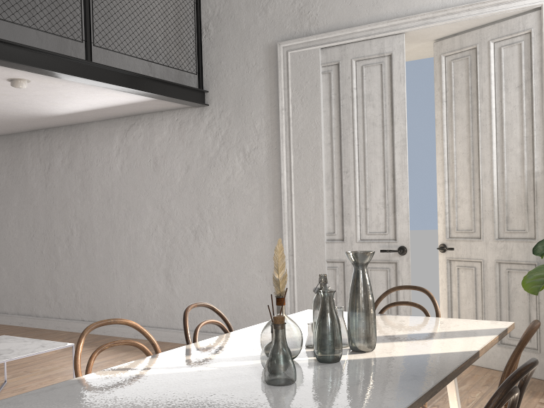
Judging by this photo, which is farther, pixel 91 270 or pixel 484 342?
pixel 91 270

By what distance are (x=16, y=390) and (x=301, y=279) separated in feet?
8.48

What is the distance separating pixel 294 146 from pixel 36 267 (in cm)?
395

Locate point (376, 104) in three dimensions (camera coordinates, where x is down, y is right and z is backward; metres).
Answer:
(-0.86, 0.91, -5.47)

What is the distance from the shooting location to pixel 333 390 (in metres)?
1.87

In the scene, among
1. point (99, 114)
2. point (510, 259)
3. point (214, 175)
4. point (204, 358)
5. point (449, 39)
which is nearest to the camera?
point (204, 358)

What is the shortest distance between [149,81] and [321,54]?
1.57 meters

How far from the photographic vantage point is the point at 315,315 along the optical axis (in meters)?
2.35

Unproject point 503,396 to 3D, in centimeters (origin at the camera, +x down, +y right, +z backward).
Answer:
(46, 55, -149)

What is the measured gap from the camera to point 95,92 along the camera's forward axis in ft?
18.5

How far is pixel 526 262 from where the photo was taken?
4.85m

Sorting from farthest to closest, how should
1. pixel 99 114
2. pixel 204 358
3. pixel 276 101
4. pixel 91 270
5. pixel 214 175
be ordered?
pixel 91 270
pixel 99 114
pixel 214 175
pixel 276 101
pixel 204 358

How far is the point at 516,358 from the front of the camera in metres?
2.02

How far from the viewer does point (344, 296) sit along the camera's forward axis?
18.4 ft

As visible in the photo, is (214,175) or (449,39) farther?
(214,175)

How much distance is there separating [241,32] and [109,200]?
245 cm

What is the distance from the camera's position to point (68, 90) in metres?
5.47

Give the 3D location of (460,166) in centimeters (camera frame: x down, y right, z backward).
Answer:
(-32, 161, -538)

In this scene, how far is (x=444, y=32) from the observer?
5.38m

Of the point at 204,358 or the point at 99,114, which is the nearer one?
the point at 204,358

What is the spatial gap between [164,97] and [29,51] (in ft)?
4.78

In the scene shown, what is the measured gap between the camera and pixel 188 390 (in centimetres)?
191

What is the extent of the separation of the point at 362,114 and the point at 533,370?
4.04 metres
